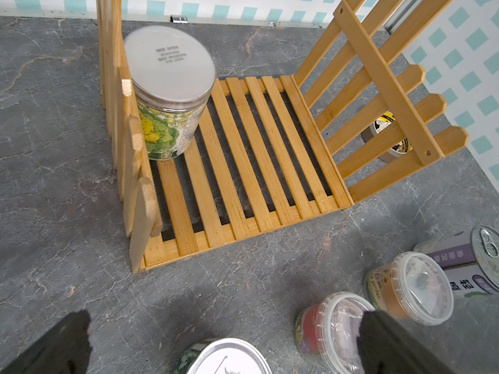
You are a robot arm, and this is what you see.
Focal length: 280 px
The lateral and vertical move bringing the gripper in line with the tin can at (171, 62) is 45 mm left and 54 mm up.
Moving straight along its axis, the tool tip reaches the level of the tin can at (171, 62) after 203 mm.
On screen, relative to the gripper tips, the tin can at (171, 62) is higher.
